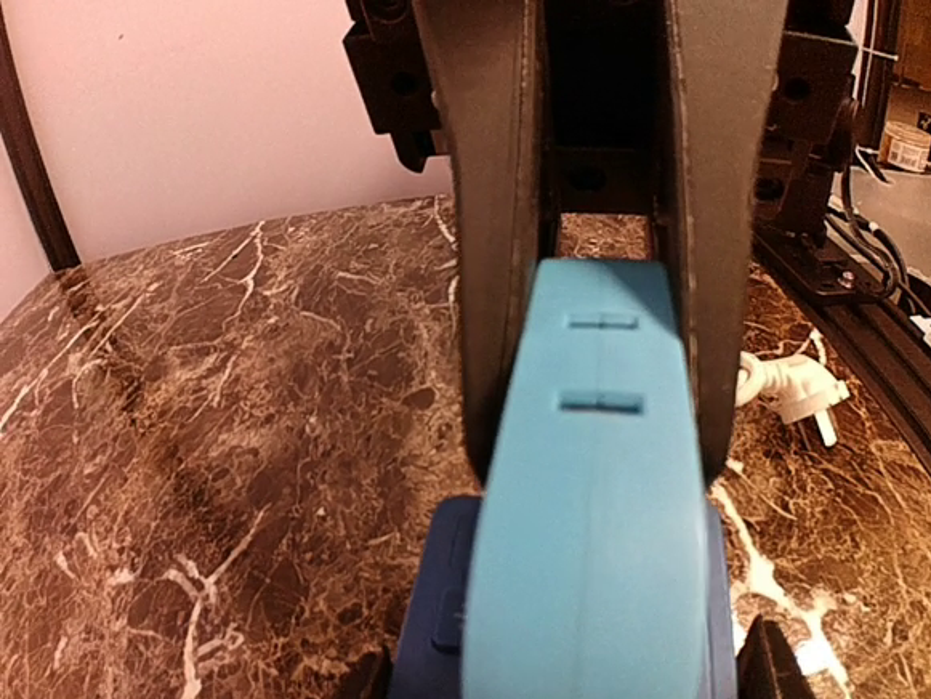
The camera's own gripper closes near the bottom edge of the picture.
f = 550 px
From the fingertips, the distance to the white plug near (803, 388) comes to 18.9 centimeters.
